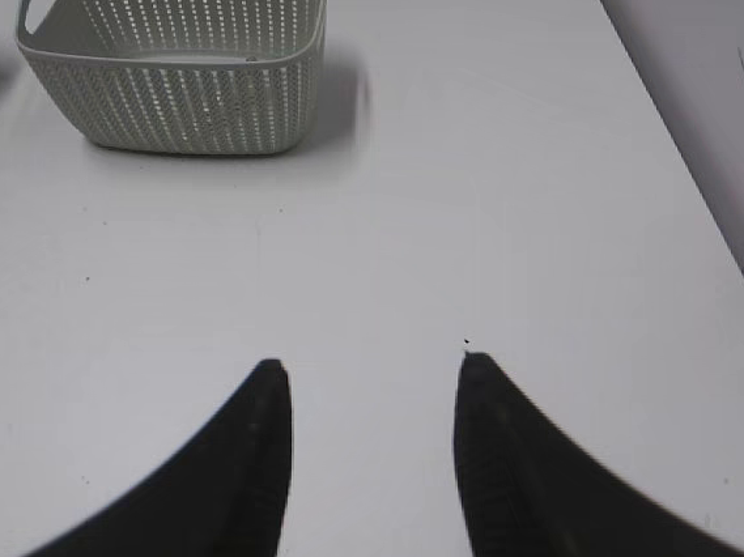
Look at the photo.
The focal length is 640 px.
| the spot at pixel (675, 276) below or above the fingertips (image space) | Above. |
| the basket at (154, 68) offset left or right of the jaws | Left 5 inches. |
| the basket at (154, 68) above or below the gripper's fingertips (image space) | Above. |
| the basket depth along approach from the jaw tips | 13 inches. |
